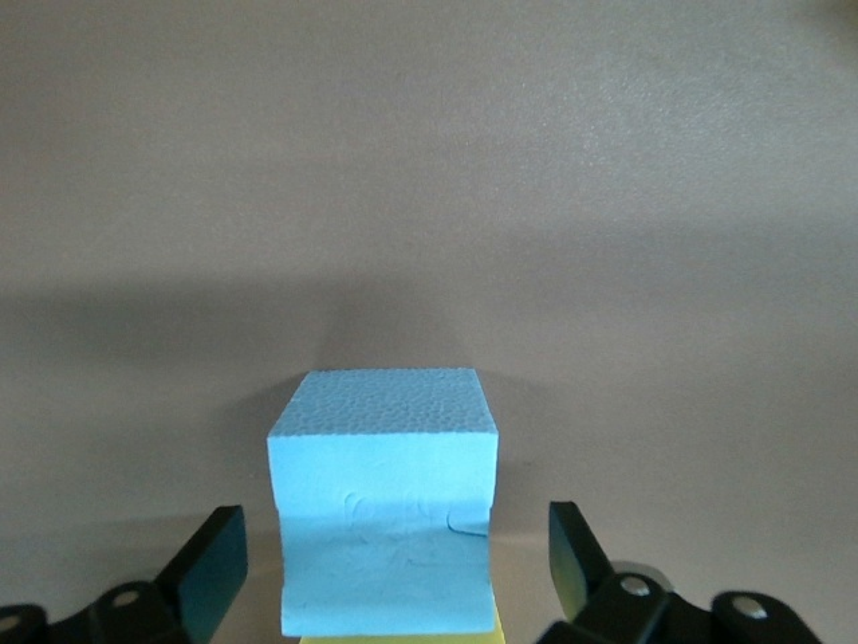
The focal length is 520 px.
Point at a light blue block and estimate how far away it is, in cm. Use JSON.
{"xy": [382, 455], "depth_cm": 13.0}
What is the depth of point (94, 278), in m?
0.181
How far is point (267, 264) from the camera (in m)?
0.181
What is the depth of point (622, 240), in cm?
18.1
